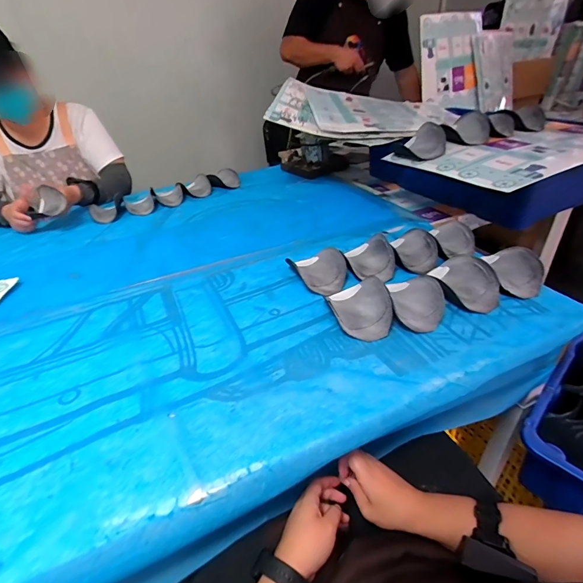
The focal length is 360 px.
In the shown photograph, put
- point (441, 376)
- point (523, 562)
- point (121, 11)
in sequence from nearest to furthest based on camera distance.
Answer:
point (523, 562) < point (441, 376) < point (121, 11)

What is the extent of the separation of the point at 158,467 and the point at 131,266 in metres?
0.562

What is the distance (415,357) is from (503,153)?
0.594 metres

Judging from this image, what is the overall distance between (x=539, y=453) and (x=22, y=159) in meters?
1.672

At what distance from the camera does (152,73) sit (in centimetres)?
238.9

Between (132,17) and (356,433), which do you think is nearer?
(356,433)

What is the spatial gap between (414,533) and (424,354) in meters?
0.236

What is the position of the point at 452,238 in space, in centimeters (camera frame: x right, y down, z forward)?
(37.7, -12.4, 83.4)

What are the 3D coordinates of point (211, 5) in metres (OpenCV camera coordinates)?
(-0.444, -1.580, 1.970)

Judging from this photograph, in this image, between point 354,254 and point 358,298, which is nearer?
point 358,298

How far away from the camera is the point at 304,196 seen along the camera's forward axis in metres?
1.250

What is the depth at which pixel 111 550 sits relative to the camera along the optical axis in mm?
362

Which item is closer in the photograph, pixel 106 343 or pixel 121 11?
pixel 106 343

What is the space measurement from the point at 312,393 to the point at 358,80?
1622mm

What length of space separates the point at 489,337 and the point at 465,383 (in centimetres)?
11.1

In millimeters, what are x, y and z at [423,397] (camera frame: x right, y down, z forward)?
(178, 143, 481)

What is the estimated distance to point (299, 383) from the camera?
0.517 meters

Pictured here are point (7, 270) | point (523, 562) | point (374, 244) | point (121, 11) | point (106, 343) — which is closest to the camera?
point (523, 562)

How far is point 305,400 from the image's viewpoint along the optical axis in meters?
0.491

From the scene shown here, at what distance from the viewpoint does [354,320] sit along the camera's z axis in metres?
0.618

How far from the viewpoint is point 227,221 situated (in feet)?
3.565

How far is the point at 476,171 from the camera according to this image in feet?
2.522

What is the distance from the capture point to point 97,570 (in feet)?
1.170
